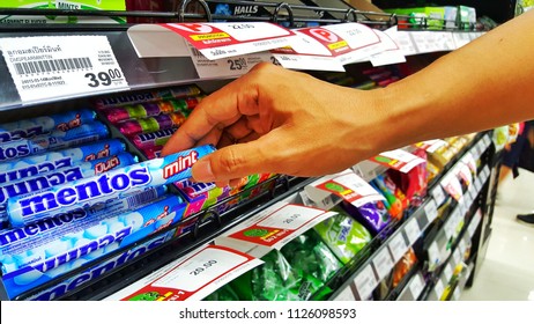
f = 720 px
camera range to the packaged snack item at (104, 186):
40.5 cm
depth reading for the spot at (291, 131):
42.0 cm
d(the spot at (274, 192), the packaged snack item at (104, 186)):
19.6 cm
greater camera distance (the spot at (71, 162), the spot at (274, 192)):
the spot at (274, 192)
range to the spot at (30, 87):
33.4 cm
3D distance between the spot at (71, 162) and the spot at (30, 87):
10.8 cm
